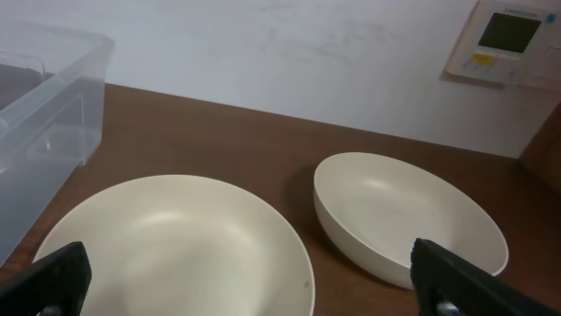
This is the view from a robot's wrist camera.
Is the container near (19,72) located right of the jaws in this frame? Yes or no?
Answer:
no
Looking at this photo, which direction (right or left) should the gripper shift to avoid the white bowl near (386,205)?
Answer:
left
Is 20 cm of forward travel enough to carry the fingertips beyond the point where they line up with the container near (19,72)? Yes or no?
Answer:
no
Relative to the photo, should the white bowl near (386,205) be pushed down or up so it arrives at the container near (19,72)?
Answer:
up
